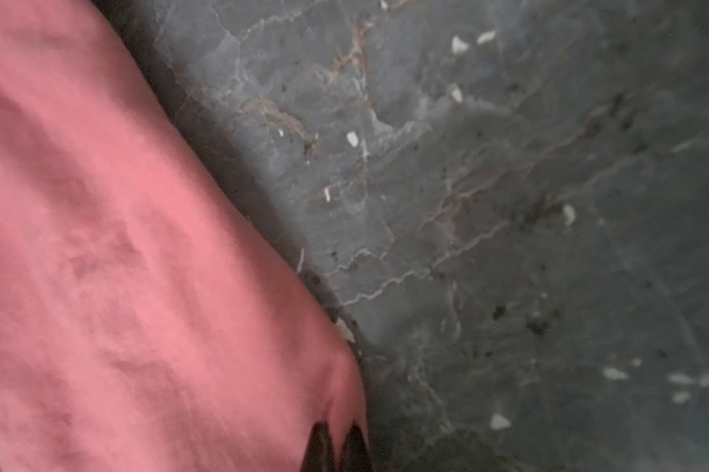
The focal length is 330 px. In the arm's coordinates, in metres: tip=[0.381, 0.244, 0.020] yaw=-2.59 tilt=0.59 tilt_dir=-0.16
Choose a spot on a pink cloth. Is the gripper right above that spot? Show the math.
Pink cloth: pixel (118, 362)
Where the gripper would land: (347, 426)
Offset right in the image ≈ -0.075 m
Offset up in the image ≈ 0.013 m
Image right, in the arm's axes = (cos(yaw), sin(yaw)) = (cos(-2.59), sin(-2.59)) = (-0.852, -0.524)
Image up, in the arm's axes = (-sin(yaw), cos(yaw)) = (0.524, -0.852)
Move = offset right × image right + offset up × image up = -0.075 × (-0.852, -0.524) + 0.013 × (0.524, -0.852) = (0.071, 0.028) m
New position = tip + move = (0.381, 0.244) + (0.071, 0.028) = (0.452, 0.272) m
Distance to move = √(0.071² + 0.028²) = 0.076 m
Lined up (within 0.02 m)? 0.076 ≥ 0.02, so no
